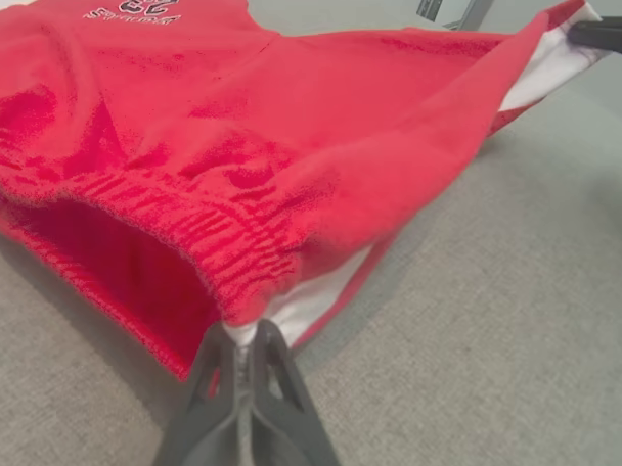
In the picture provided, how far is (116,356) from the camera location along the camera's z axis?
0.139 m

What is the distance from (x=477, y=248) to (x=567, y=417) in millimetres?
89

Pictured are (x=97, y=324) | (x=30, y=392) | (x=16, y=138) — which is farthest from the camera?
(x=16, y=138)

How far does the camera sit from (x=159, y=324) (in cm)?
13.8

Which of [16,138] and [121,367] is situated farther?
[16,138]

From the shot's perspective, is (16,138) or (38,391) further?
(16,138)

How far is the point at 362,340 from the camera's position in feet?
0.591

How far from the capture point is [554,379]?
0.668ft

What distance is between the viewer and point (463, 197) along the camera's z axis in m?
0.283

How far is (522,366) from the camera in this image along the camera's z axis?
20.4 centimetres

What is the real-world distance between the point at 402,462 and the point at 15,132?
170 mm

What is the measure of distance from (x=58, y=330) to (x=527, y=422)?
0.163 meters

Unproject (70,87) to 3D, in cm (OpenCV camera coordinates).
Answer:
(-9.5, -5.8, 19.6)

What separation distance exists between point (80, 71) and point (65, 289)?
0.096 m

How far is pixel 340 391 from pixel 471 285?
0.320 feet

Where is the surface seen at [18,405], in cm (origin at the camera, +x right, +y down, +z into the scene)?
(-7.5, 4.4, 11.7)

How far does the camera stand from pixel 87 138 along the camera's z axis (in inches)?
6.88

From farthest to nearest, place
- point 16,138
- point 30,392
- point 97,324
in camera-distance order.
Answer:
point 16,138, point 97,324, point 30,392

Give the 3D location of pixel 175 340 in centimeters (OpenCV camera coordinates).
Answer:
(-3.7, 3.0, 13.4)

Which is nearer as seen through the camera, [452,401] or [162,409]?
[162,409]

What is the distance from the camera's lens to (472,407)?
17.8cm

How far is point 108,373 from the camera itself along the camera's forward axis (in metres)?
0.133

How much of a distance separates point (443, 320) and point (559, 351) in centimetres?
5.4
